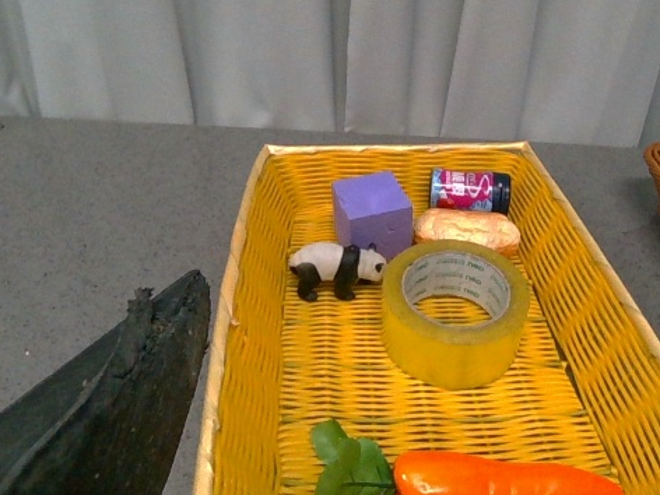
I'd like the distance from the camera to the tape.

0.38 m

gripper aperture needed for the tape?

0.10 m

Please tell me the depth of the yellow basket at 592,396 as seen from the camera.

0.39 m

